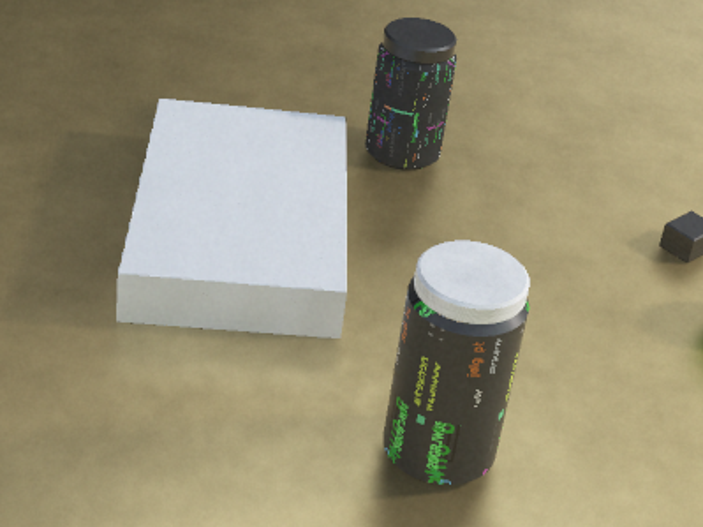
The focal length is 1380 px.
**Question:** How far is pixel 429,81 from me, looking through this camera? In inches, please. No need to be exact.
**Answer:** I'd estimate 46 inches.

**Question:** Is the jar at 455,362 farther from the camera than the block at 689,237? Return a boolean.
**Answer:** false

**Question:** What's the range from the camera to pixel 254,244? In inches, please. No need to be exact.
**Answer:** Looks like 40 inches.

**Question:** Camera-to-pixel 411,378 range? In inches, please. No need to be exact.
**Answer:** It's roughly 34 inches from the lens.

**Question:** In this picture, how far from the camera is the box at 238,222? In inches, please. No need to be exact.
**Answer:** Maybe 41 inches.

